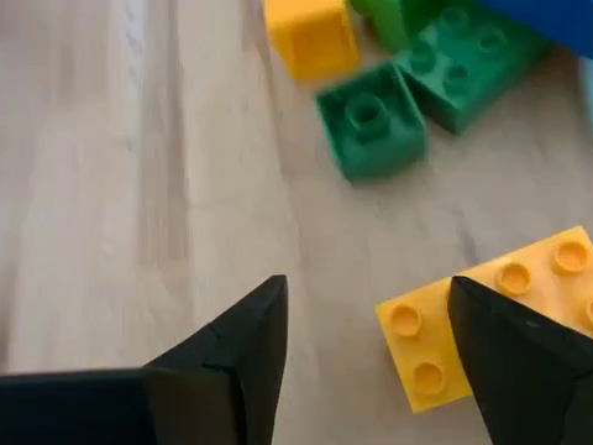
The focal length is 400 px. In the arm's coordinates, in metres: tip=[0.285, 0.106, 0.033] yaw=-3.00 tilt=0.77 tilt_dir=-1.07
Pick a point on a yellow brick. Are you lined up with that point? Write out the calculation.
Yellow brick: at (310, 29)
Going straight down, the gripper lands at: (385, 300)
Gap right in the picture ≈ -0.023 m
Gap up in the picture ≈ 0.102 m
Picture right, in the arm's axes = (cos(yaw), sin(yaw)) = (cos(-3.00), sin(-3.00)) = (-0.990, -0.141)
Picture up, in the arm's axes = (-sin(yaw), cos(yaw)) = (0.141, -0.990)
Move = gap right × picture right + gap up × picture up = -0.023 × (-0.990, -0.141) + 0.102 × (0.141, -0.990) = (0.037, -0.098) m
Goal = tip + move = (0.285, 0.106) + (0.037, -0.098) = (0.322, 0.008) m
Length of the move = √(0.037² + (-0.098)²) = 0.105 m
Lined up (within 0.02 m)? 0.105 ≥ 0.02, so no
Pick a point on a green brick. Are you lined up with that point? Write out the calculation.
Green brick: at (373, 122)
Going straight down, the gripper lands at: (385, 300)
Gap right in the picture ≈ -0.001 m
Gap up in the picture ≈ 0.059 m
Picture right, in the arm's axes = (cos(yaw), sin(yaw)) = (cos(-3.00), sin(-3.00)) = (-0.990, -0.141)
Picture up, in the arm's axes = (-sin(yaw), cos(yaw)) = (0.141, -0.990)
Move = gap right × picture right + gap up × picture up = -0.001 × (-0.990, -0.141) + 0.059 × (0.141, -0.990) = (0.009, -0.058) m
Goal = tip + move = (0.285, 0.106) + (0.009, -0.058) = (0.294, 0.048) m
Length of the move = √(0.009² + (-0.058)²) = 0.059 m
Lined up (within 0.02 m)? 0.059 ≥ 0.02, so no
